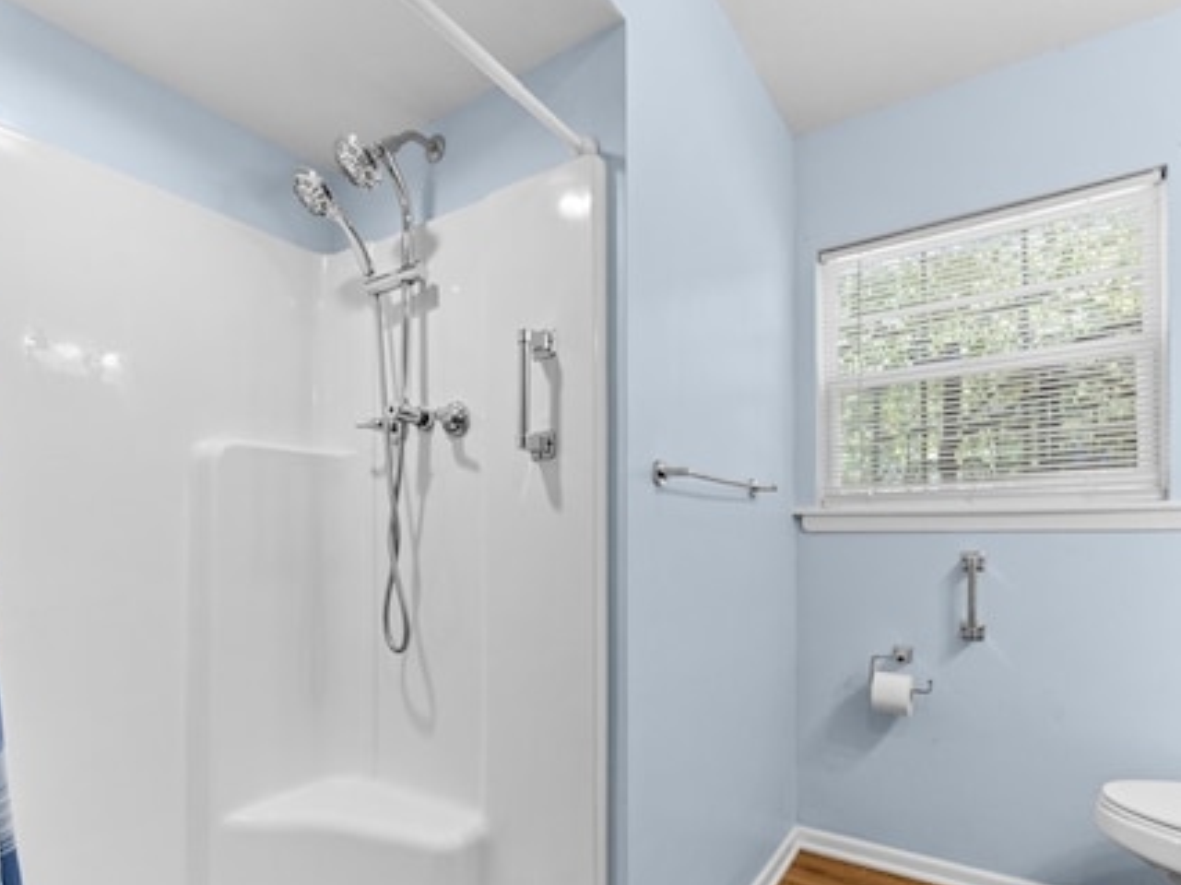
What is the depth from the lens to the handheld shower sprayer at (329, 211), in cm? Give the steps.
Opposite edges: (298, 170), (368, 278)
Actual size across the line of sight ≈ 30.2 cm
Size in pixels = √((368 − 298)² + (278 − 170)²) = 129 px
Focal length ≈ 670 px
Distance = focal length × actual size / size in pixels = 670 × 30.2 / 129 = 156.9 cm
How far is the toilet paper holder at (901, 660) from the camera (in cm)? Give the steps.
Opposite edges: (870, 680), (934, 680)
Actual size across the line of sight ≈ 19.6 cm
Size in pixels = 934 − 870 = 64 px
Distance = focal length × actual size / size in pixels = 670 × 19.6 / 64 = 205.2 cm
